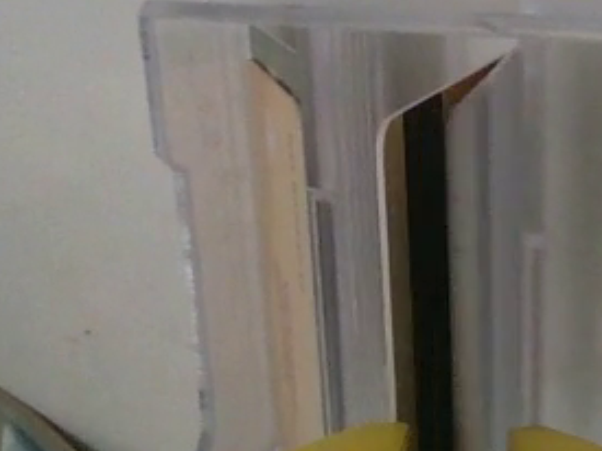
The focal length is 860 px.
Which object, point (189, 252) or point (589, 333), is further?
point (189, 252)

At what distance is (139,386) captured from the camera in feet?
0.755

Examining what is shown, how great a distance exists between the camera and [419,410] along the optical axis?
0.105 meters

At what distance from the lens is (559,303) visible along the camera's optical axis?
15.4 centimetres

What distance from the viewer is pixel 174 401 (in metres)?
0.224

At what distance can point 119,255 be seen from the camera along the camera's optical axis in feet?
0.718

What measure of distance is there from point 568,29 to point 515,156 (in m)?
0.025

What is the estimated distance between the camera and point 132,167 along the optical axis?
20.7 centimetres

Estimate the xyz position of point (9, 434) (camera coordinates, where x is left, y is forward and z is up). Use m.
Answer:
(0.081, 0.266, -0.059)

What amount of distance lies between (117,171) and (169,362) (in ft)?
0.158

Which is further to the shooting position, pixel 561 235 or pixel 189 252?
pixel 189 252

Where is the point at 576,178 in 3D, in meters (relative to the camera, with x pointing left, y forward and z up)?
(-0.048, 0.145, 0.008)

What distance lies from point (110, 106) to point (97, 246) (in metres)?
0.037

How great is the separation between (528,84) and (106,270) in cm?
12.2

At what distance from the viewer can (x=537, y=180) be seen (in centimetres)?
14.9

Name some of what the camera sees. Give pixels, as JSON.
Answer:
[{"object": "black card", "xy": [430, 353]}]

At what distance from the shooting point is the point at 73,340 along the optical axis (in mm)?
239
